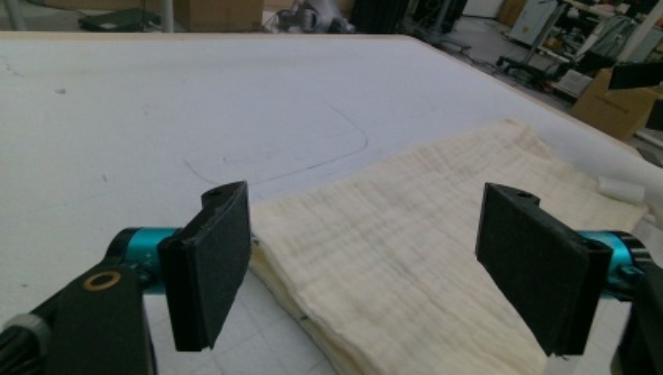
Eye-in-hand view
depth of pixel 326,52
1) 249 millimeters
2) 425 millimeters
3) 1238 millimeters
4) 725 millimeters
2
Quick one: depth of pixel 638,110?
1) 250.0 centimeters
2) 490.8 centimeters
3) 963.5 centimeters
1
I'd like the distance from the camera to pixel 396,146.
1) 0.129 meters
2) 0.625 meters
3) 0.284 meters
3
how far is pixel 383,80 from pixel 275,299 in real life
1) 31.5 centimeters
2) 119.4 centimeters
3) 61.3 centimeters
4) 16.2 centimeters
1
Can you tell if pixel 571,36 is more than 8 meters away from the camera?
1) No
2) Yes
1
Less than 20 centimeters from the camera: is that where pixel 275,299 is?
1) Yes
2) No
1
